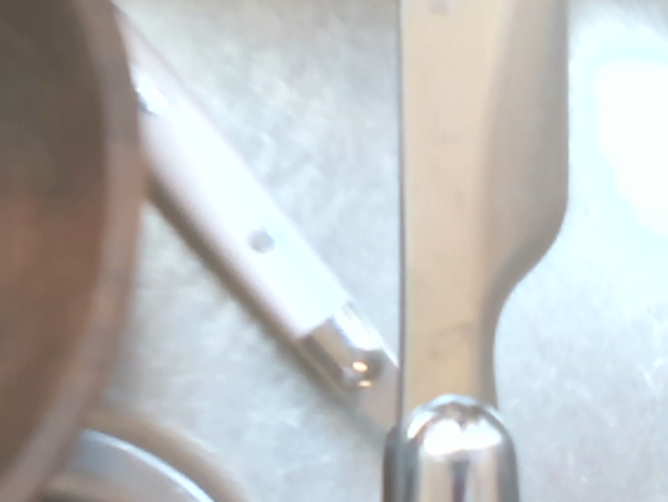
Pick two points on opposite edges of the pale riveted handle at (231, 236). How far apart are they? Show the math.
Actual size ≈ 1.8 cm
Opposite edges: (205, 258), (276, 202)
Size in pixels = √((276 - 205)² + (258 - 202)²) = 90 px
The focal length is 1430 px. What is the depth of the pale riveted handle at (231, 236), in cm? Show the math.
Distance = focal length · actual size / size in pixels = 1430 · 1.8 / 90 = 28.6 cm
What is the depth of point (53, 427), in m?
0.22
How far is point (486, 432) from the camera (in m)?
0.14
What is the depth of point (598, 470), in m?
0.28
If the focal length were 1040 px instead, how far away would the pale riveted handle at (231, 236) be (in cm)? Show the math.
Distance = focal length · actual size / size in pixels = 1040 · 1.8 / 90 = 20.8 cm
